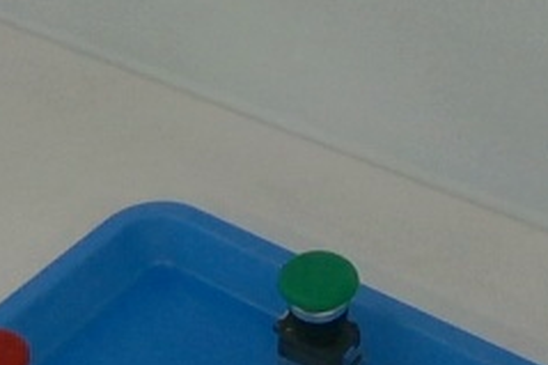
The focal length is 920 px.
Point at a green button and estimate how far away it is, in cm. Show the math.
Location: (315, 281)
Edge pixels: (278, 282), (358, 282)
Size in pixels = 358 - 278 = 80 px
Real size ≈ 3.7 cm
Distance from the camera = focal length * real size / size in pixels = 920 * 3.7 / 80 = 42.5 cm
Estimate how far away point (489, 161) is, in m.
0.590
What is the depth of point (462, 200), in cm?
59.1
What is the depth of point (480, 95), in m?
0.579
